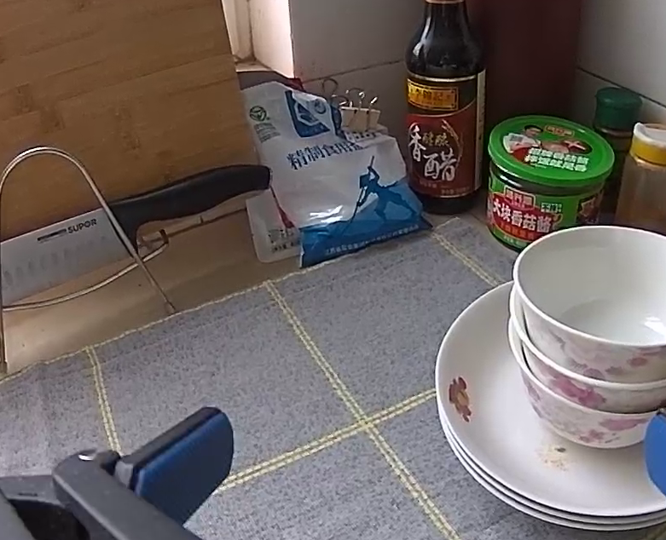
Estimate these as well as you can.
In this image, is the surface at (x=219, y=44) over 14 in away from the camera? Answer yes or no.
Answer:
yes
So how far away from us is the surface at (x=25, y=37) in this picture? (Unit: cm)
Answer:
Approximately 40.5 cm.
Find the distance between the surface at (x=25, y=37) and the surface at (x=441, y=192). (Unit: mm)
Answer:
369 mm or so.
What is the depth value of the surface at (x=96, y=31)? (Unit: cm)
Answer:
About 43.0 cm.
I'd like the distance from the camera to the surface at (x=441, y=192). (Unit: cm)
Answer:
Roughly 54.8 cm from the viewpoint.
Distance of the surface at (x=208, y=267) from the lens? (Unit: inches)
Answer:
Close to 20.9 in.
